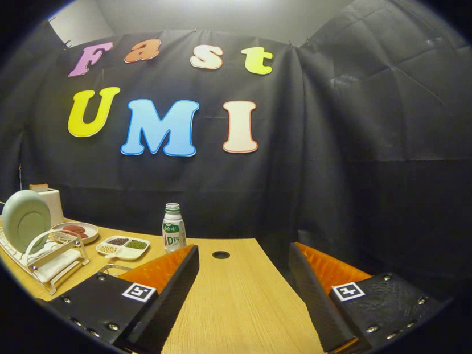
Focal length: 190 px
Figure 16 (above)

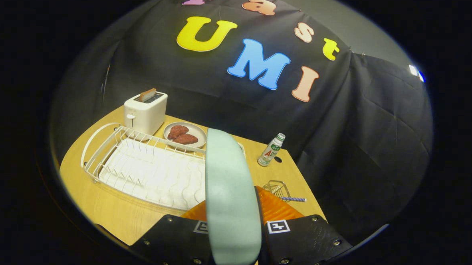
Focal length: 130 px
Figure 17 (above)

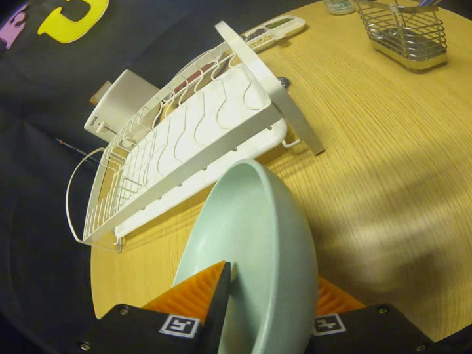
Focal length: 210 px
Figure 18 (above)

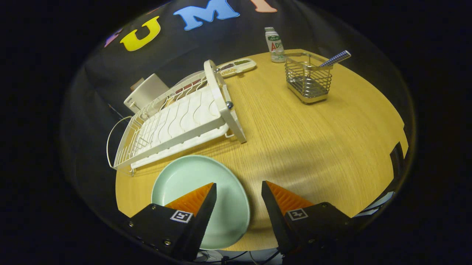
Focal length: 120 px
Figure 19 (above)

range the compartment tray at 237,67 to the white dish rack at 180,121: 337 millimeters
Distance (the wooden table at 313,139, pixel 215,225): 215 millimeters
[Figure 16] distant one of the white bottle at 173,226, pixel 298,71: Pixel 298,71
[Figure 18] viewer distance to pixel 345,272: 120 millimeters
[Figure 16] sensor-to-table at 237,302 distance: 295 millimeters
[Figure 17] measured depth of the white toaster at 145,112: 377 millimeters
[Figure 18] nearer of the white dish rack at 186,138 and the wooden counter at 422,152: The wooden counter
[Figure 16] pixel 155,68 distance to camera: 788 millimeters
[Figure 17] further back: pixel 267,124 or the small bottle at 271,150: Pixel 267,124
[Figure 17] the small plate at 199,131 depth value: 641 millimeters
